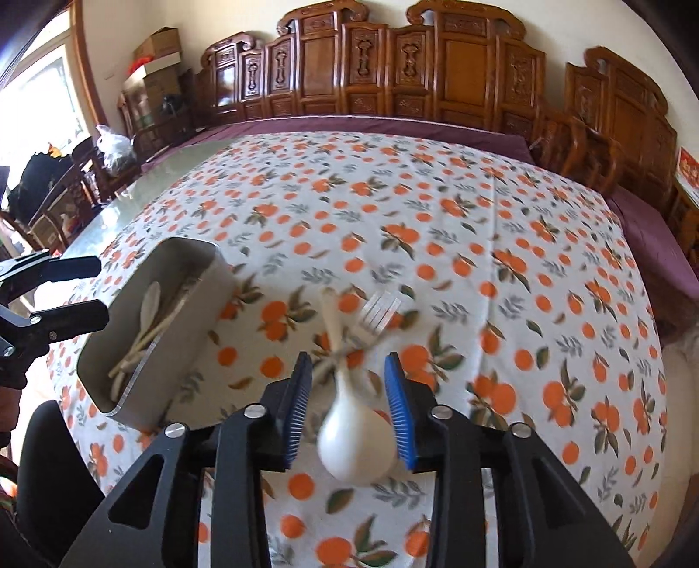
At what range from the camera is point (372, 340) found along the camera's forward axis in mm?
231

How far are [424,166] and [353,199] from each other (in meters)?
0.169

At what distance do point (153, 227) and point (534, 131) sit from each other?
4.333 feet

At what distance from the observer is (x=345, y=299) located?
0.262 metres

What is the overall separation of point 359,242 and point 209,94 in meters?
1.919

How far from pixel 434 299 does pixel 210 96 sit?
2.018 m

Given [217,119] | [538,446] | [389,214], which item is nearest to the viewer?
[538,446]

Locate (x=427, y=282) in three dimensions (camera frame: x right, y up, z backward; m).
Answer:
(0.081, 0.013, -0.267)

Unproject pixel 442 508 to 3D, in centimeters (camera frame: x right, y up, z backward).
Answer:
(2.0, -4.6, -4.2)

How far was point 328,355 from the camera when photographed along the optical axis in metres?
0.227

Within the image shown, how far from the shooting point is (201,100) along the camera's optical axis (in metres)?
1.344

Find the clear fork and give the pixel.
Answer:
(378, 313)

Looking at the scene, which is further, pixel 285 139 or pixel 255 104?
pixel 255 104

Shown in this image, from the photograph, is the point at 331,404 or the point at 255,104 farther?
the point at 255,104

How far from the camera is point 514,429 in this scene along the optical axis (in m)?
0.063

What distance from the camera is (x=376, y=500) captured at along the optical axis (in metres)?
0.149

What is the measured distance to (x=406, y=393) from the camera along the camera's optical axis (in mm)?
90

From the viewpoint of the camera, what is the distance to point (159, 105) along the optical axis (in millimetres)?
1148
